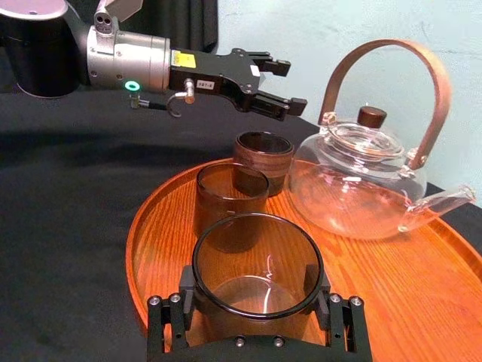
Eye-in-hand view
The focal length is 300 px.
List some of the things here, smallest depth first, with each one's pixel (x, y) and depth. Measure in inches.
round wooden tray: [421, 289]; 10.2 in
glass teapot: [355, 180]; 11.3 in

